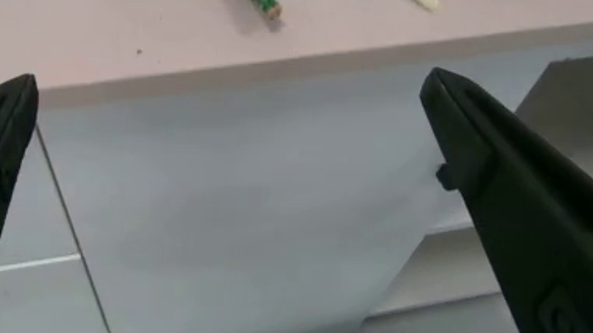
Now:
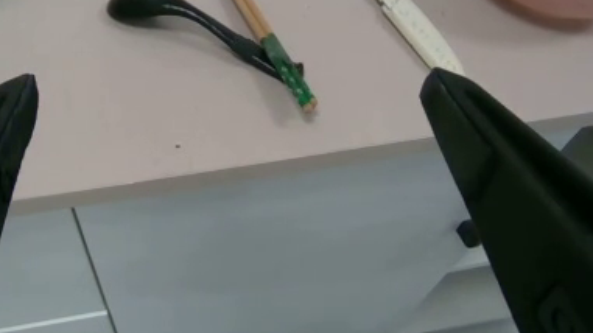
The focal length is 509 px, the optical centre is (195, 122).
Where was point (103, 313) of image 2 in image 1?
[76, 257]
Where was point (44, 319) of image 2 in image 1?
[15, 258]
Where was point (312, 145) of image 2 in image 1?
[276, 51]
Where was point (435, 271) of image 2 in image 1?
[417, 223]
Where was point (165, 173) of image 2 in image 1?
[125, 74]
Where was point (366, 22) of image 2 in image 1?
out of view
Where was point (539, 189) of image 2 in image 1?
on the gripper
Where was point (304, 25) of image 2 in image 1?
out of view
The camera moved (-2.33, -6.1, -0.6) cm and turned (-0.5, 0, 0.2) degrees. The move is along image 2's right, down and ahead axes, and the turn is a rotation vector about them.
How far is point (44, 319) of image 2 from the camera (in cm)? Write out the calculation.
Match in image 1: (15, 258)
Lens distortion: small
With the camera's turn undone = (15, 258) rotated by (0.5, 0, -0.2) degrees = (16, 254)
Shift in y = 254 - 319 = -65 px
Pixels from centre = 254 - 122 = 132 px
Depth = (focal length * move down - pixels from centre * move ahead) / shift = (509 * (-6.1) - 132 * (-0.6)) / (-65) = (-3104.9 - (-79.2)) / (-65) = -3025.7 / (-65) = 46.5 cm
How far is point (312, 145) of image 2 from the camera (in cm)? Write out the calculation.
Match in image 1: (276, 51)
Lens distortion: small
With the camera's turn undone = (276, 51) rotated by (0.5, 0, -0.2) degrees = (276, 46)
Shift in y = 46 - 145 = -99 px
Pixels from centre = 46 - 122 = -76 px
Depth = (focal length * move down - pixels from centre * move ahead) / shift = (509 * (-6.1) - (-76) * (-0.6)) / (-99) = (-3104.9 - 45.6) / (-99) = -3150.5 / (-99) = 31.8 cm
